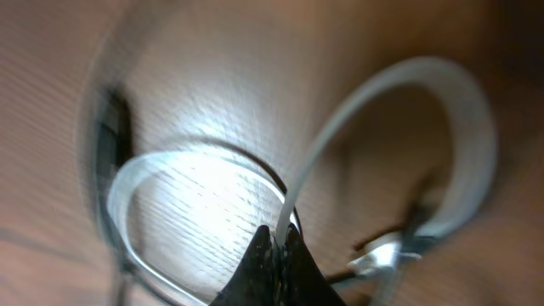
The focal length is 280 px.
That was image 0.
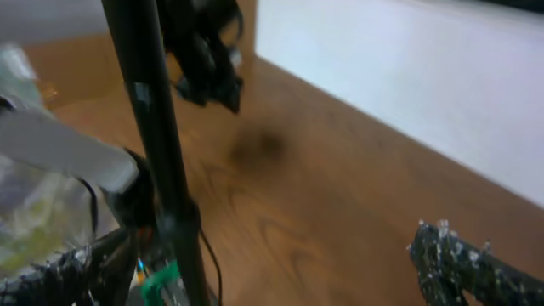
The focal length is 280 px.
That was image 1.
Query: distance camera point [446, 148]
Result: ~80.2 cm
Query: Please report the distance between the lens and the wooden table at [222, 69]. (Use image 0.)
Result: ~11.4 cm
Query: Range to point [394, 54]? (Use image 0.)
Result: ~10.1 cm
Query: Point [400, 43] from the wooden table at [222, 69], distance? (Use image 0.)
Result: ~6.9 cm
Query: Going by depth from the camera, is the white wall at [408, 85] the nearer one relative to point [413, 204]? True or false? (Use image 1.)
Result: false
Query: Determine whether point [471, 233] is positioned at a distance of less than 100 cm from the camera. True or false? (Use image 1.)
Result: true
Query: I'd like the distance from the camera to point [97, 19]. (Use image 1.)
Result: ~29.5 cm
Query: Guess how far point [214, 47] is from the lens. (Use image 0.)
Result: ~11.2 cm
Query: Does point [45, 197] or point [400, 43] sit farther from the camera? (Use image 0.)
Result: point [45, 197]
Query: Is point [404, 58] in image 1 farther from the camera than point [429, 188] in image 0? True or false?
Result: true
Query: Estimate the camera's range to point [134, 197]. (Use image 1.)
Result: ~44.6 cm
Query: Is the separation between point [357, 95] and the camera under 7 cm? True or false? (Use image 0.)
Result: false
